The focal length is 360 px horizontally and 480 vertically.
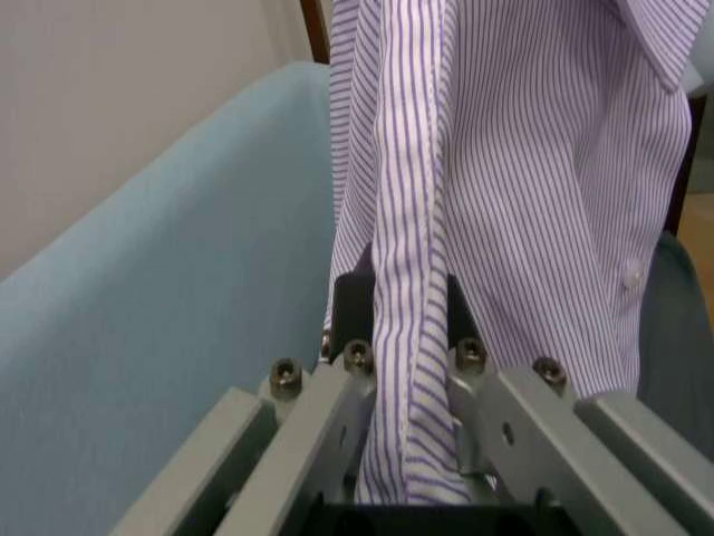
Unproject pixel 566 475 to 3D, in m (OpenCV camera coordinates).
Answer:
(0.038, 0.027, 0.064)

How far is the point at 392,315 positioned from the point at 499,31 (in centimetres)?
10.7

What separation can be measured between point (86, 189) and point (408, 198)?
2.061ft

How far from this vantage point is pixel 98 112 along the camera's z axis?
1.827ft

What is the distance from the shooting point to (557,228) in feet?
0.517

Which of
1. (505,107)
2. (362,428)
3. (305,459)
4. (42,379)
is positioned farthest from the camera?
(42,379)

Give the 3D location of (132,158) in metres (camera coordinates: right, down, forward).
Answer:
(-0.374, -0.143, 0.604)

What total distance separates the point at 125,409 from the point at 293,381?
0.459m

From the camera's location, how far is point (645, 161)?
165 millimetres

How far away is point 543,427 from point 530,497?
0.013 metres

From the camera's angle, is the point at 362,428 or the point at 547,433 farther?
the point at 362,428

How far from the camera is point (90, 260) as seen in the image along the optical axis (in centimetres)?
42.9

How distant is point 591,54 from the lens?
0.160 meters

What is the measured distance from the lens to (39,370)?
37.8 cm

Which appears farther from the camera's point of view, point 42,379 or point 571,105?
point 42,379

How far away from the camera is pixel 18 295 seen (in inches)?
15.20

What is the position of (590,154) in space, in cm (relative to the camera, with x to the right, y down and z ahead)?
(11.0, -4.0, 16.6)

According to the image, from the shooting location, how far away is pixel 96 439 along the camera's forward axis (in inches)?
16.51

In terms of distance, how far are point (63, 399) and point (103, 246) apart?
13.8cm

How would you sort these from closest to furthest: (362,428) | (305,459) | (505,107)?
(305,459), (362,428), (505,107)

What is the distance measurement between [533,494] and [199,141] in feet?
2.001

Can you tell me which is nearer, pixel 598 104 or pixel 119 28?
pixel 598 104

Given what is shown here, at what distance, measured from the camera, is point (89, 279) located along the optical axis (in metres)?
0.423
